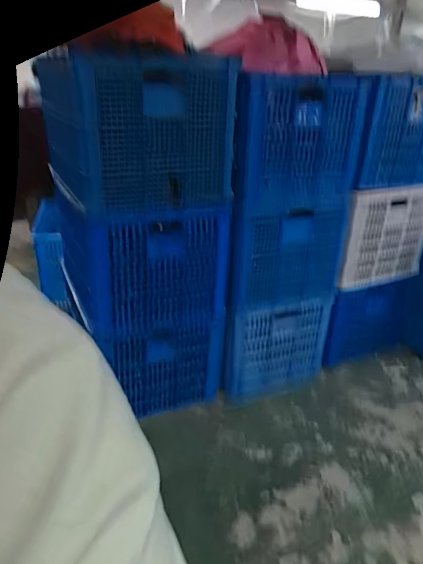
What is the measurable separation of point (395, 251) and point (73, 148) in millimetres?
1324

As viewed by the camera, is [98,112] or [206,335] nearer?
[98,112]

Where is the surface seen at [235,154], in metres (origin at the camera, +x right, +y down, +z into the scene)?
(0.067, -0.363, 1.285)

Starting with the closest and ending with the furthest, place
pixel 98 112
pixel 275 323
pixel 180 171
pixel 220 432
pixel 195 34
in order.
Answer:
pixel 98 112 → pixel 180 171 → pixel 220 432 → pixel 275 323 → pixel 195 34

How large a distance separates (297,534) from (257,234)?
0.898 m

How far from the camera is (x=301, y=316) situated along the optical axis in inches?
68.77

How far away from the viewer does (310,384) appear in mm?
1941

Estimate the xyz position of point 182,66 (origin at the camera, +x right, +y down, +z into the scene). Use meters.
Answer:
(-0.072, -0.541, 1.131)

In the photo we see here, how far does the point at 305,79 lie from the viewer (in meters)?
1.375

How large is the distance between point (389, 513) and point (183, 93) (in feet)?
4.395

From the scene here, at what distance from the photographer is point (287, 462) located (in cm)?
148.2

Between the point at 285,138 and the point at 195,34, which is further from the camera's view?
the point at 195,34

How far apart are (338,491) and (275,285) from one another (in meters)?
0.692

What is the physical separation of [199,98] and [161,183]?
0.244 meters

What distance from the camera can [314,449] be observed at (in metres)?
1.572

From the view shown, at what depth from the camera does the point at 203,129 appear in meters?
1.231

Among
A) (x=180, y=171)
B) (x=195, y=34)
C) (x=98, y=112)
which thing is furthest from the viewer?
(x=195, y=34)

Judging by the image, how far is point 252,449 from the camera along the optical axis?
1516mm

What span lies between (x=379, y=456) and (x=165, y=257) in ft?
3.329

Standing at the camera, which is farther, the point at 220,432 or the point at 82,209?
the point at 220,432

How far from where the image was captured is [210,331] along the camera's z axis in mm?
1562

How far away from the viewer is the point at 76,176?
1.278 meters

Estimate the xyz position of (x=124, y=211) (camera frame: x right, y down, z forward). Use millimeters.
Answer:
(-242, -198, 1257)
